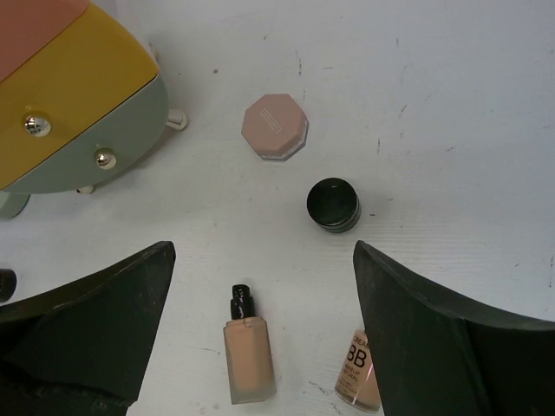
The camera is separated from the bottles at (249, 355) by 0.290 metres.
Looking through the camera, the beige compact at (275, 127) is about 0.342 metres away.
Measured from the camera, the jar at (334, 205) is 0.298 metres away.
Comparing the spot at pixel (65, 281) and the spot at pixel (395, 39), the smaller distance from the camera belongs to the spot at pixel (395, 39).
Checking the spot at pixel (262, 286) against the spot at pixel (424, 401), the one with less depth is the spot at pixel (424, 401).
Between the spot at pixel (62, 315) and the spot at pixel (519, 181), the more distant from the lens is the spot at pixel (519, 181).
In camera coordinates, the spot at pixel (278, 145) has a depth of 0.336 metres.
